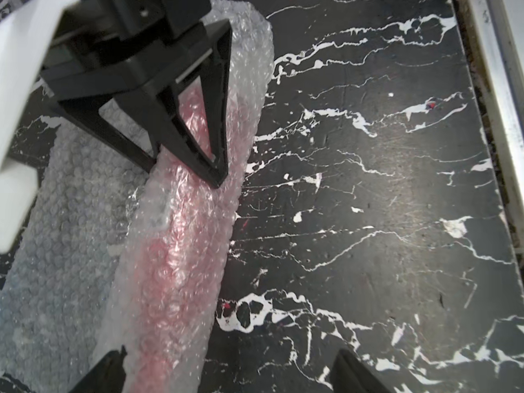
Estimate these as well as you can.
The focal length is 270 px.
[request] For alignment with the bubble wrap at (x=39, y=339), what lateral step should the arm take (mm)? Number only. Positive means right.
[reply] -166
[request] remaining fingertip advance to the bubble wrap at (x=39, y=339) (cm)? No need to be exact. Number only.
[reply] 10
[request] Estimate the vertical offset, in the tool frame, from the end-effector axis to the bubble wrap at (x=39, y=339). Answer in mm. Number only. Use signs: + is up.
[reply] -114
